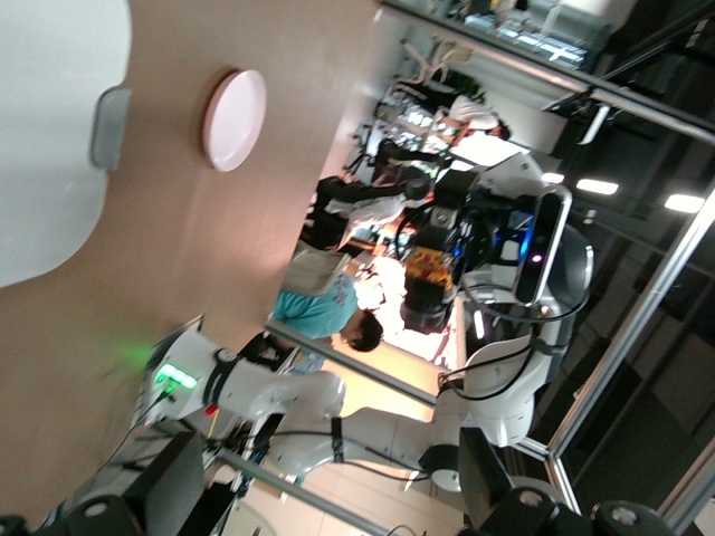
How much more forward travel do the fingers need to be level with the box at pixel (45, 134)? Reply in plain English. The box at pixel (45, 134) lies ahead of the gripper tips, along the gripper axis, by 0.129 meters.
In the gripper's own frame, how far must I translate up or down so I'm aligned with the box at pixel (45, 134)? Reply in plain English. The up/down offset of the box at pixel (45, 134) from the tool axis, in the gripper's own frame, is 0.142 meters up.
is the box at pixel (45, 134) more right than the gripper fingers no
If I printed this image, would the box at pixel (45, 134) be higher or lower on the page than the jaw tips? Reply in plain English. The box at pixel (45, 134) is higher in the image.
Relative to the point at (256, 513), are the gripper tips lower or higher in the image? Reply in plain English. The gripper tips are higher in the image.
